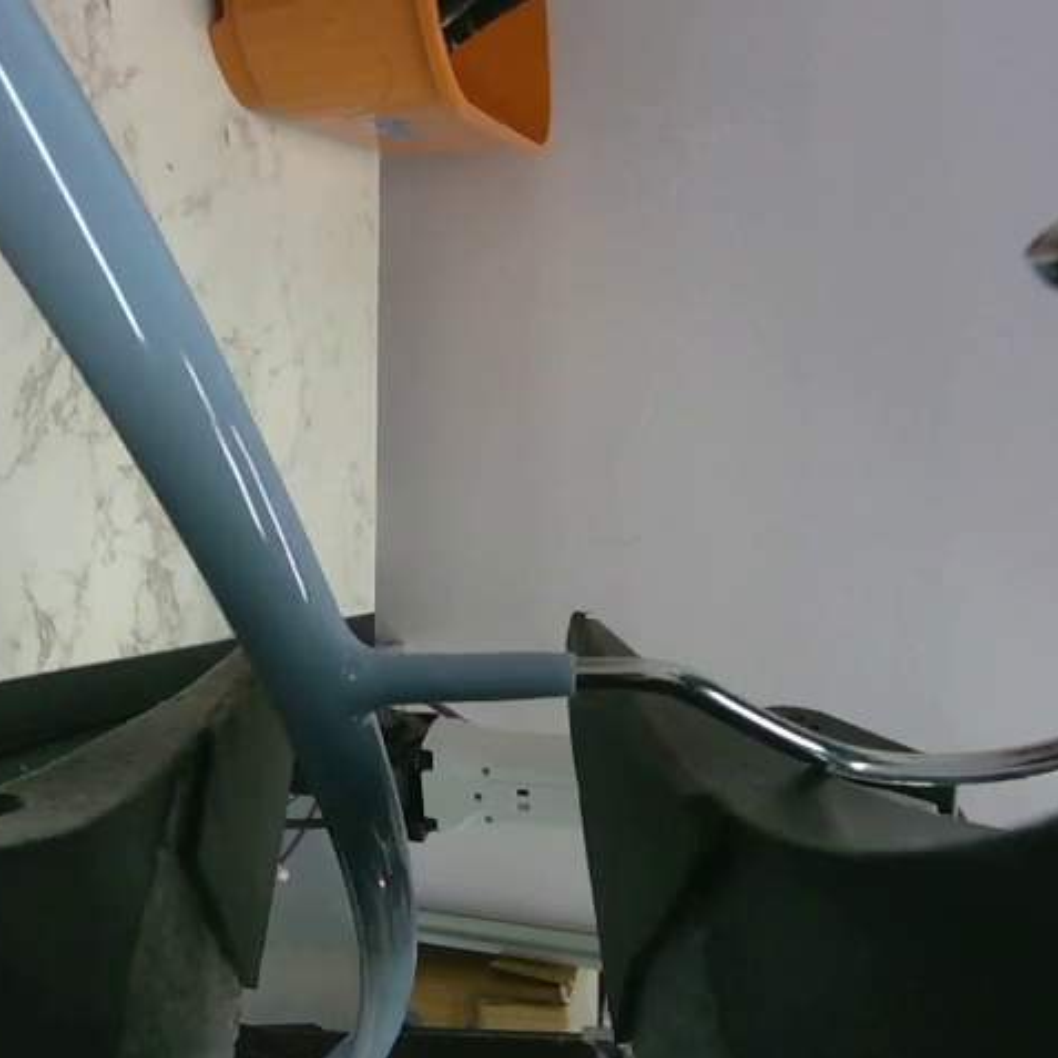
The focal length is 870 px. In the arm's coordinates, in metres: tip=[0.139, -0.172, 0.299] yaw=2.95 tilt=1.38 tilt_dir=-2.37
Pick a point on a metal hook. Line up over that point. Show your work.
Metal hook: at (784, 735)
Going straight down, the gripper lands: left of the image
Gap right in the image: about -0.037 m (measured in the arm's xy plane; from this camera angle, the point appears right of the landing spot)
Gap up in the image: about -0.006 m
Image right, in the arm's axes = (cos(yaw), sin(yaw)) = (cos(2.95), sin(2.95)) = (-0.982, 0.190)
Image up, in the arm's axes = (-sin(yaw), cos(yaw)) = (-0.190, -0.982)
Move = gap right * image right + gap up * image up = -0.037 * (-0.982, 0.190) + (-0.006) * (-0.190, -0.982) = (0.037, -0.001) m
Target = tip + move = (0.139, -0.172) + (0.037, -0.001) = (0.176, -0.173) m
Length of the move = sqrt(0.037^2 + (-0.001)^2) = 0.037 m
Lined up before moving (within 0.02 m)? 0.037 >= 0.02, so no
